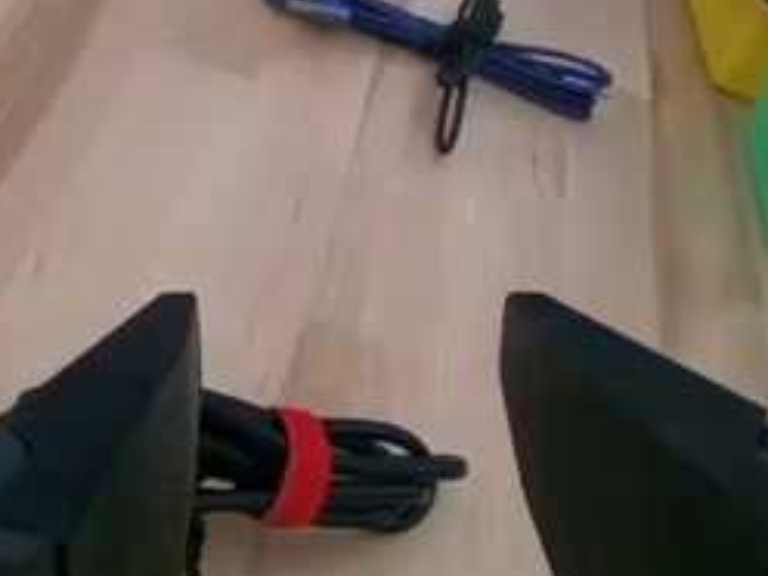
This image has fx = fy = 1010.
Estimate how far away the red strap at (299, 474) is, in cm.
25.7
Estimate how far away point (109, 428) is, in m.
0.07
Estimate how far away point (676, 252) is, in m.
0.42
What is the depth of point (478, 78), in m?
0.46
